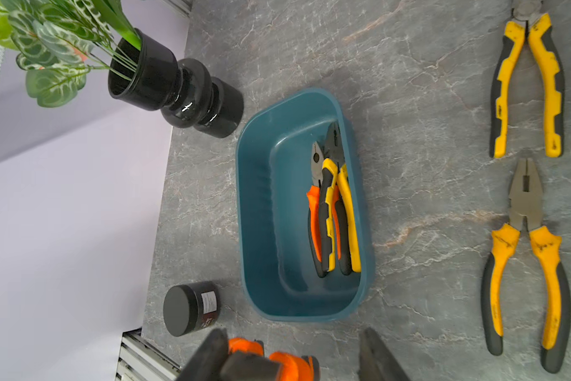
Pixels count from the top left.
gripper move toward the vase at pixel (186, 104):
15.7 cm left, 0.5 cm up, 36.1 cm forward
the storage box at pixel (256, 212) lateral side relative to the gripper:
left
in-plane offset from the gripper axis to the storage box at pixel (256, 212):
4.8 cm left, 11.3 cm down
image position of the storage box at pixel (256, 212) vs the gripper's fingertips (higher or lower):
higher
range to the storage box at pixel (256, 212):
38.6 cm
